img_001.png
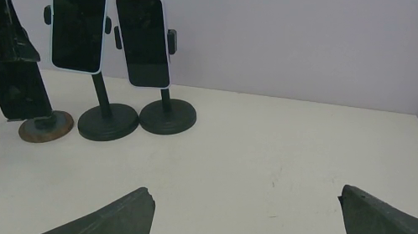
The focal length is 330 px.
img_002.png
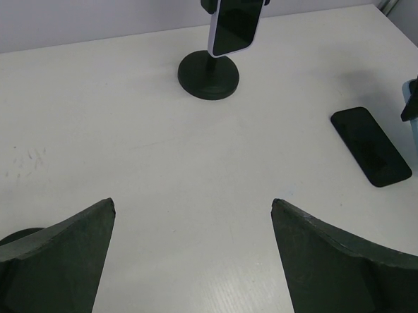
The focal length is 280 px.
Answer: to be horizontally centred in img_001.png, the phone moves right.
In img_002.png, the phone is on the right.
